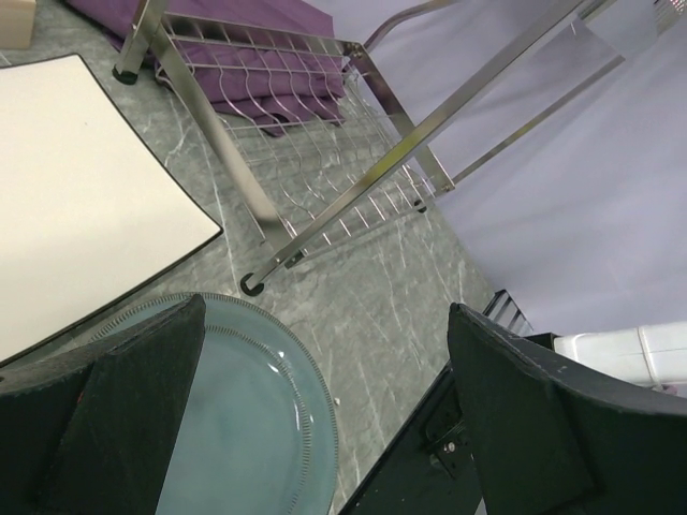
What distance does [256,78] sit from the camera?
506 millimetres

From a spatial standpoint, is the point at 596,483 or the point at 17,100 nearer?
the point at 596,483

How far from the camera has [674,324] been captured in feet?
1.280

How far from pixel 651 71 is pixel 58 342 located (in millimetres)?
736

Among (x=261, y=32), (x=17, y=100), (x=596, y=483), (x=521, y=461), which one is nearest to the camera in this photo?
(x=596, y=483)

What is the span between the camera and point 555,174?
65.9 centimetres

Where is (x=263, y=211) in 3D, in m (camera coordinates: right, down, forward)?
(-0.071, -0.044, 0.382)

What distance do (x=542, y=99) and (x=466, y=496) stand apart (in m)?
0.564

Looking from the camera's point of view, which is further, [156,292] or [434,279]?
[434,279]

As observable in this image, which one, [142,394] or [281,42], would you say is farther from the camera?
[281,42]

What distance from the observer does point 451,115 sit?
249mm

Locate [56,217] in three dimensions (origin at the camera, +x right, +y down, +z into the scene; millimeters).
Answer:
(-222, -33, 323)

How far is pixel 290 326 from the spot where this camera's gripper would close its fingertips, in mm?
292

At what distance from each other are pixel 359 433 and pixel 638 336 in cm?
28.9

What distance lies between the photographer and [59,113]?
0.358 m

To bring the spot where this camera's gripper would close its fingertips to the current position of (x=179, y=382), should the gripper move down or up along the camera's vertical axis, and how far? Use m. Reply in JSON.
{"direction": "down", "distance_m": 0.020}

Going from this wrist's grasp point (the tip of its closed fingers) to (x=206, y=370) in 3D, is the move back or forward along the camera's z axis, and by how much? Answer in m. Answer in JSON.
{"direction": "forward", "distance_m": 0.188}

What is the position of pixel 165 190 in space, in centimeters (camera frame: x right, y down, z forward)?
(-16.4, -6.5, 39.0)

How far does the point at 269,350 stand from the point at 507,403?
303mm

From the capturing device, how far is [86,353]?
0.095 metres

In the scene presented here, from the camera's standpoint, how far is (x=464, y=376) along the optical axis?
0.127m

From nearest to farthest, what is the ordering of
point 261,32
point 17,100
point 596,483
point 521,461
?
1. point 596,483
2. point 521,461
3. point 17,100
4. point 261,32

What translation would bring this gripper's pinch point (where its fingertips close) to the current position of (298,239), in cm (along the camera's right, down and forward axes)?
(-3.0, -3.5, 20.5)

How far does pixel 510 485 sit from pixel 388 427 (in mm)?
388

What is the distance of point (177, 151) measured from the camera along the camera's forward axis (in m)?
0.440

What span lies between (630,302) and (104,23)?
0.808m

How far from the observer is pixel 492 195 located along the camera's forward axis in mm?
724
